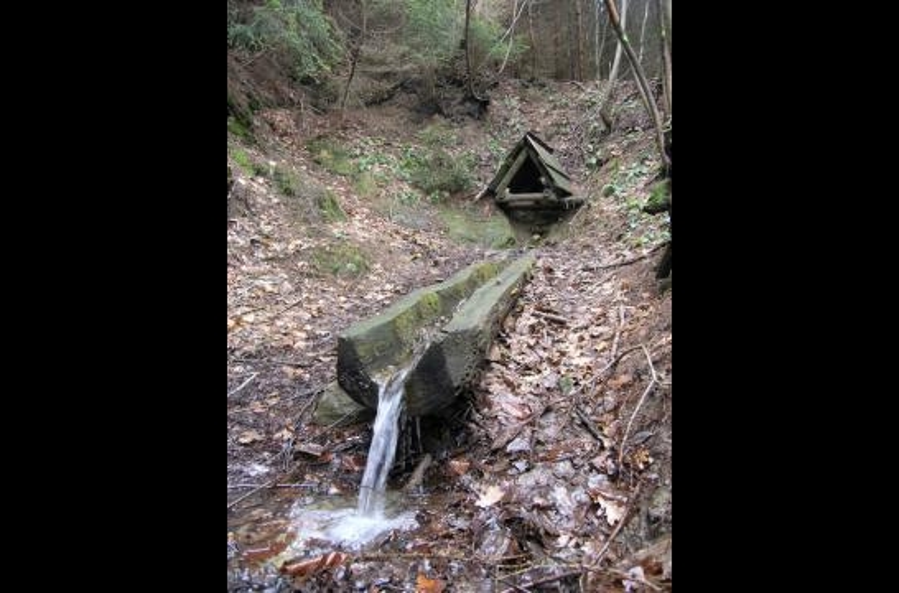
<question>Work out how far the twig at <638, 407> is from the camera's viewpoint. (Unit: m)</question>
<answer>2.071 m.</answer>
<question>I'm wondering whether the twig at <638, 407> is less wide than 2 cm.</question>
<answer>Yes.</answer>
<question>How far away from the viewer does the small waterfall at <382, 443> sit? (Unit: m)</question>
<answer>It's roughly 2.230 m from the lens.</answer>
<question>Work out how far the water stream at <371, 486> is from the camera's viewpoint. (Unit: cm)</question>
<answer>Around 216.3 cm.</answer>
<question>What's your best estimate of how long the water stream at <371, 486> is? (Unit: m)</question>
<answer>Somewhere around 0.608 m.</answer>
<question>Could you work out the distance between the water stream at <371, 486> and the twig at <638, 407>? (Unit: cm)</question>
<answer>~84.9 cm</answer>
